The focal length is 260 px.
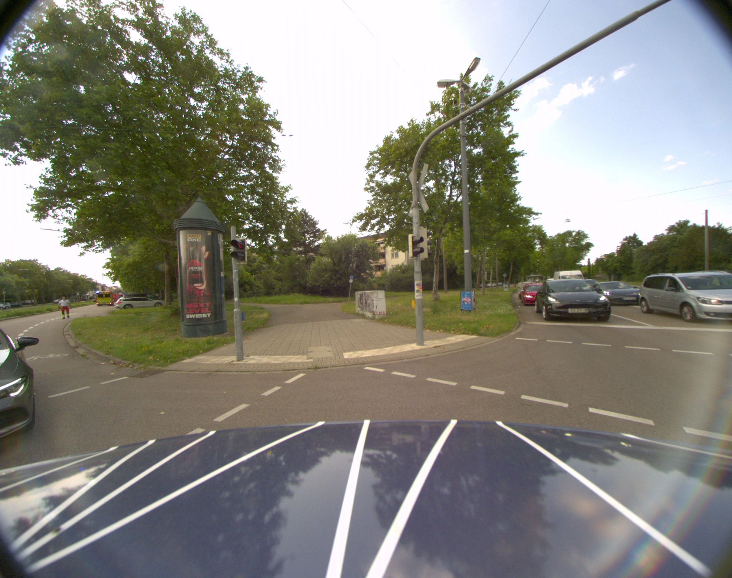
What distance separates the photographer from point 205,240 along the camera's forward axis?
31.3 feet

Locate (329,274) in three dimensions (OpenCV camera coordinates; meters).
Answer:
(-4.74, -2.10, 31.72)

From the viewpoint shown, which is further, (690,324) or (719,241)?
(719,241)

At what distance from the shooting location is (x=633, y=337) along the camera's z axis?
7.23 meters

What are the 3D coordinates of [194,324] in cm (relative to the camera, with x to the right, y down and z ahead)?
(-633, 118, 940)

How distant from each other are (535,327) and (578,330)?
4.04ft

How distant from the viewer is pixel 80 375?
19.7 ft

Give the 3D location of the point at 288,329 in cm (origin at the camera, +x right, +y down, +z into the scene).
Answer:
(-372, 176, 1216)

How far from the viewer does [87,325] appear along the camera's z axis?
14.2 meters

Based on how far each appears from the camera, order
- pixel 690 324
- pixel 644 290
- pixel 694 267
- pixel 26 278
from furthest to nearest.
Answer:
1. pixel 26 278
2. pixel 694 267
3. pixel 644 290
4. pixel 690 324

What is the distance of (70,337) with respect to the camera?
36.9ft

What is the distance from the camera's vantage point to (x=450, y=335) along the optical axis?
8.46 m

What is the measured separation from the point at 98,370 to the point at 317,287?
3150 centimetres

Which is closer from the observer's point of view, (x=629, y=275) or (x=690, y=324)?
(x=690, y=324)

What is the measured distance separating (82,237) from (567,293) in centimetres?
2619

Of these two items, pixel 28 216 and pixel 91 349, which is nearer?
pixel 91 349

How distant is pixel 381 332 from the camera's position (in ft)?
32.8

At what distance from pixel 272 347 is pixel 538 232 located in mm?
40402

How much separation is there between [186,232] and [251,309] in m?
13.9

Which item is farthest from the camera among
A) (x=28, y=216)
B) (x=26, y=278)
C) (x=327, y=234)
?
(x=26, y=278)

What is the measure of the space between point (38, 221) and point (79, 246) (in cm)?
231

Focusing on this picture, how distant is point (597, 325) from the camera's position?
9.27 meters

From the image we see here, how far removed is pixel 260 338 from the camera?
9.94 m
